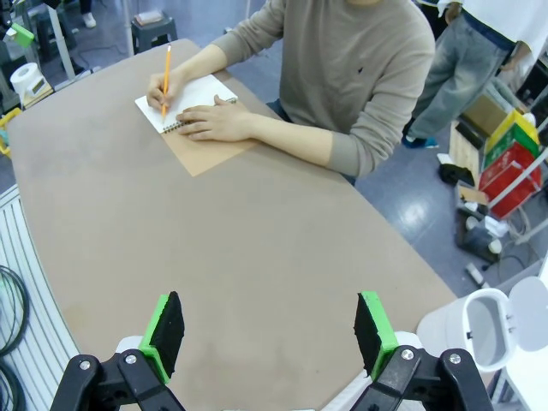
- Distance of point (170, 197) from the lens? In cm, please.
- 55.6 cm
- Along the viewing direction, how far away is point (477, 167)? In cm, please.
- 204.4 cm
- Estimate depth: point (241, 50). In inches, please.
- 29.5 in
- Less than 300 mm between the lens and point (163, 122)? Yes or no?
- no
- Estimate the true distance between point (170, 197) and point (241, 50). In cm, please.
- 46.1 cm
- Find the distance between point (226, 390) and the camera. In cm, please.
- 41.0 cm
